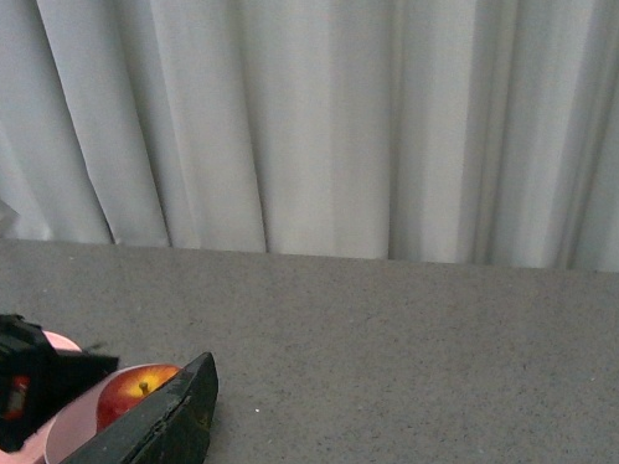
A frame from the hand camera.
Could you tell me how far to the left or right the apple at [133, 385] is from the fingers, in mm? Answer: 196 mm to the left
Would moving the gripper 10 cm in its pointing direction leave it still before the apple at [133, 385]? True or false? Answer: true
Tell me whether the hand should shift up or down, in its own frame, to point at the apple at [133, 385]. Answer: down
